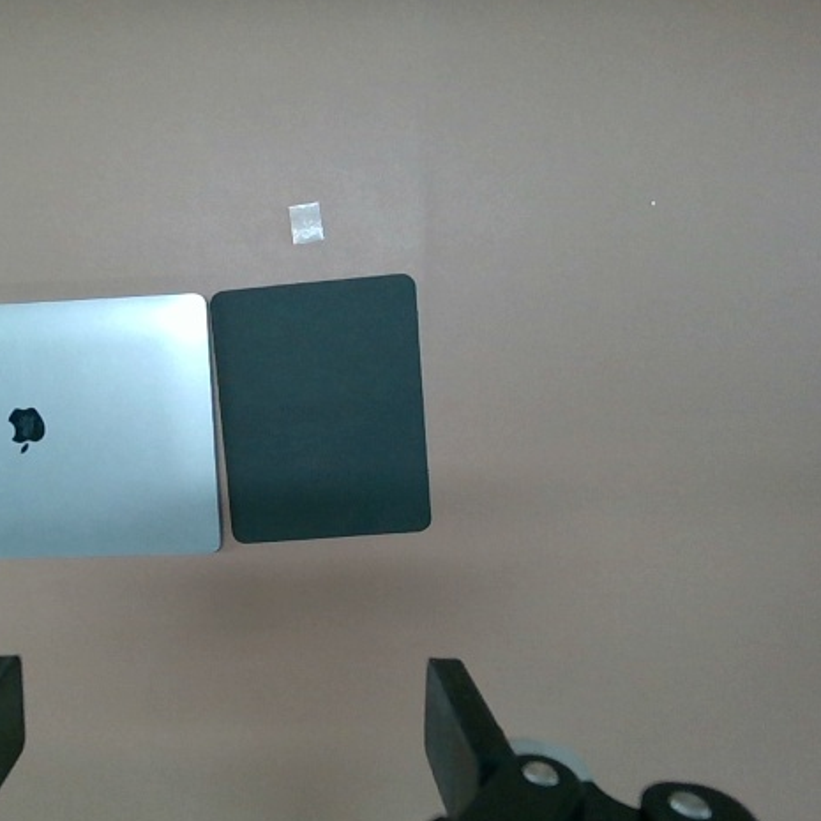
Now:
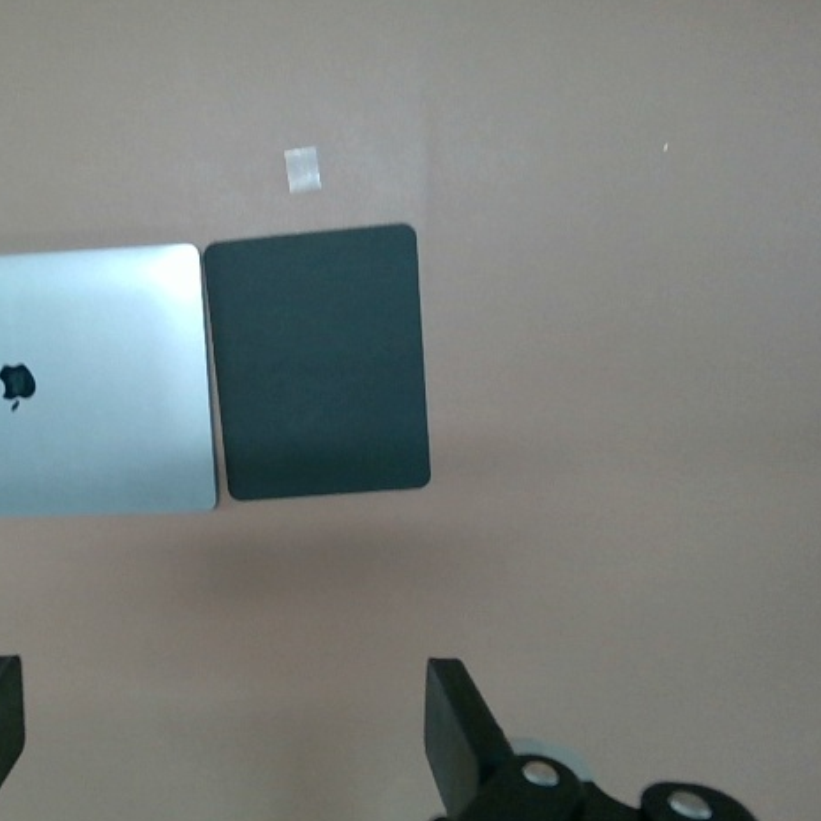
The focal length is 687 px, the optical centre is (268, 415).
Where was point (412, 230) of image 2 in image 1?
[411, 280]
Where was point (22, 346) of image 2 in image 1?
[32, 391]
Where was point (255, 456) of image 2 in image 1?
[259, 499]
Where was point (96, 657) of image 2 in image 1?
[99, 699]
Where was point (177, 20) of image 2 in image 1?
[186, 83]
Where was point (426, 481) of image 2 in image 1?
[427, 523]
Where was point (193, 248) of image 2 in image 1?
[200, 297]
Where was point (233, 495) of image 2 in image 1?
[237, 537]
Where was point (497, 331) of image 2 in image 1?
[494, 377]
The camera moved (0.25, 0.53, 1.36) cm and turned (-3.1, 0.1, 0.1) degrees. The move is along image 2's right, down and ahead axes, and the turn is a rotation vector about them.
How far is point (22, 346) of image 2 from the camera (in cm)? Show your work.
Same point in image 1: (32, 391)
Lens distortion: small
Without the rotation = (32, 391) rotated by (3.1, -0.1, -0.1) degrees = (30, 354)
Disparity in x = 30 − 22 = 8 px, too small to triangulate
Depth ≈ 53.8 cm
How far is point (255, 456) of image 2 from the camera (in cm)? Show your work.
Same point in image 1: (259, 499)
Lens distortion: small
Without the rotation = (259, 499) rotated by (3.1, -0.1, -0.1) degrees = (258, 462)
Disparity in y = 462 − 456 = 6 px, too small to triangulate
Depth ≈ 55.4 cm
